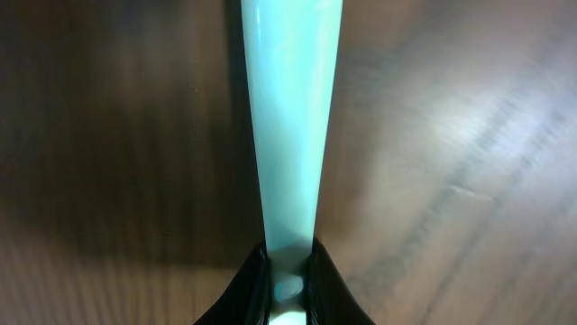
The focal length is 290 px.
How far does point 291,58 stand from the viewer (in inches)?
2.59

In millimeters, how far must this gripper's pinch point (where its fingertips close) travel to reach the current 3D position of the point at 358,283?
26

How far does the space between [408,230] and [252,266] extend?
49 mm

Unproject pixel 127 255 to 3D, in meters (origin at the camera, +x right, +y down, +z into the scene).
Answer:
(-0.054, 0.032, 0.099)

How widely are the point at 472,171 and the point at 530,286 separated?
0.05 m

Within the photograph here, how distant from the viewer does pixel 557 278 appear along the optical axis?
9.5cm

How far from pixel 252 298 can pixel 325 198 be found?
3.7cm

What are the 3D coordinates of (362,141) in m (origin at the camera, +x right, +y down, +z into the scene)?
(0.021, -0.005, 0.080)

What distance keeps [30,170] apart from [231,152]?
0.06 meters

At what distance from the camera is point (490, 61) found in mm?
71

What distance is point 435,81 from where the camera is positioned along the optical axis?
0.07m

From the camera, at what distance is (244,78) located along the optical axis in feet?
0.24

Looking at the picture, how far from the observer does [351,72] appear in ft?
0.24

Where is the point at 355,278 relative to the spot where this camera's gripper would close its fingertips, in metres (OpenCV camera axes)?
(0.024, 0.005, 0.004)

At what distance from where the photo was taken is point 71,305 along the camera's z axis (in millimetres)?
109

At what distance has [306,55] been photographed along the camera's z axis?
0.215 ft

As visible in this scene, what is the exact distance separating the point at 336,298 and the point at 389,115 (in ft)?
0.15

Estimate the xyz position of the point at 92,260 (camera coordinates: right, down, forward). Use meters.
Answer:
(-0.067, 0.034, 0.100)

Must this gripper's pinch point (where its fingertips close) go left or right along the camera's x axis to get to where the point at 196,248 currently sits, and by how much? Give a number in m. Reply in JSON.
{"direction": "left", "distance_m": 0.029}

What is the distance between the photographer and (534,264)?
0.305 ft

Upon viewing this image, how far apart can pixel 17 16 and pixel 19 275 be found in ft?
0.29
